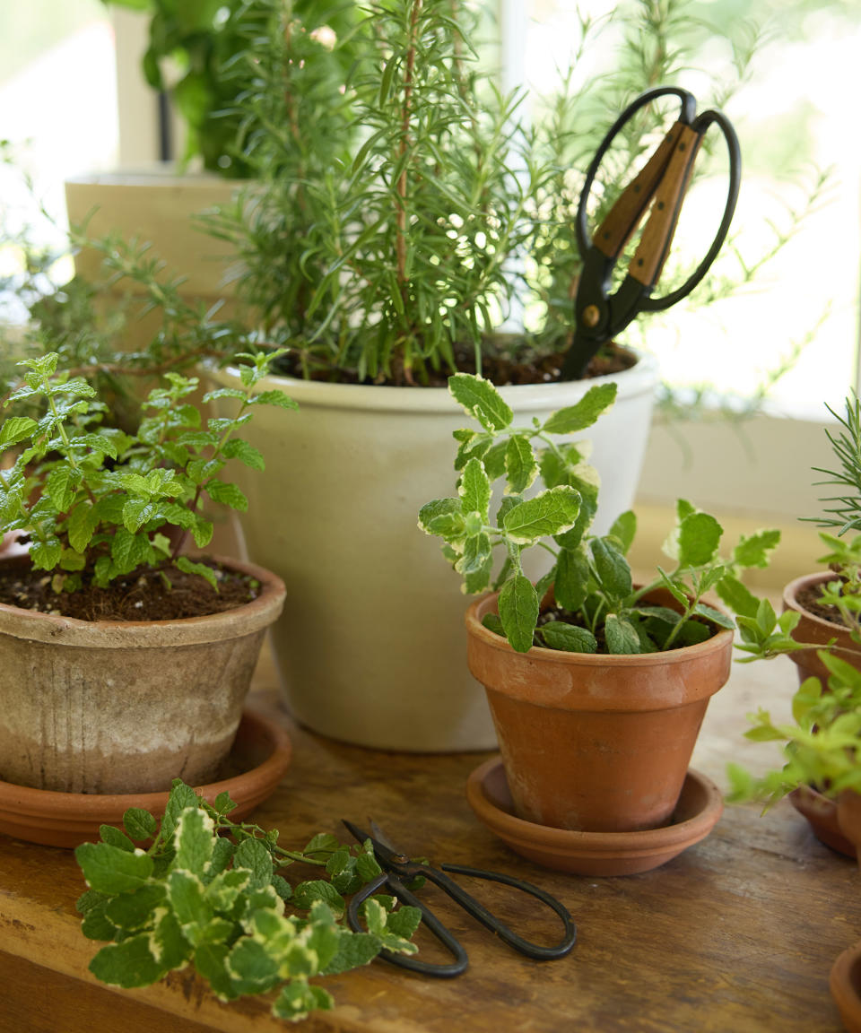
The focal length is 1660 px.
- length estimate for the potted herb located at (583, 622) (mm): 220
- the pot rim located at (442, 398) camera depth (mm): 837
- width of the potted herb located at (583, 622) (mm): 146
- the pot rim located at (442, 398) size along longest axis (mm): 224
- the black scissors located at (655, 230) est. width (mm): 73
- the terracotta saucer located at (595, 844) estimated length (mm): 106
